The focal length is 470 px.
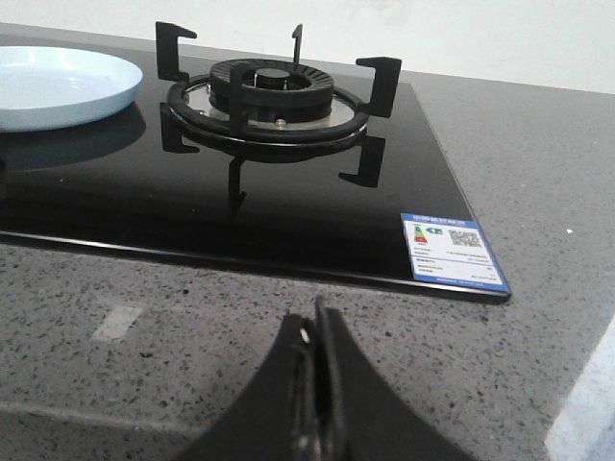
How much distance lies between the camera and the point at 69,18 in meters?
0.678

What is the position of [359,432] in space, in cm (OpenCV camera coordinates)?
(0.8, 3.0, 6.7)

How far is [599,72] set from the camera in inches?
26.44

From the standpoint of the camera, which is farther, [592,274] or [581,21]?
[581,21]

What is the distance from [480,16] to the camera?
0.644m

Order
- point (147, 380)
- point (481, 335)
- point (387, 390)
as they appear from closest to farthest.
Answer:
point (387, 390) → point (147, 380) → point (481, 335)

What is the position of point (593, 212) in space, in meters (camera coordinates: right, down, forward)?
(0.204, -0.005, 0.337)

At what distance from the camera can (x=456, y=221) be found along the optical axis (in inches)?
11.24

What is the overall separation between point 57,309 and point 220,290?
6.7 cm

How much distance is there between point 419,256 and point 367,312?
4.9 centimetres

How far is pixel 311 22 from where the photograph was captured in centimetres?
66.1

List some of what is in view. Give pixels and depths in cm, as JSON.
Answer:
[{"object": "blue label", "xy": [451, 252], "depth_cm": 25.4}]

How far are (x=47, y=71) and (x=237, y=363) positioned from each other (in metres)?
0.391

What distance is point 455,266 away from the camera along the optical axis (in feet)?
0.797

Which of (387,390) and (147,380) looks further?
(147,380)

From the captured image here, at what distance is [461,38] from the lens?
66.0cm

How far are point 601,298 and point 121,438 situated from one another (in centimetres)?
23.4

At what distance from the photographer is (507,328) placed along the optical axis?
0.218 meters
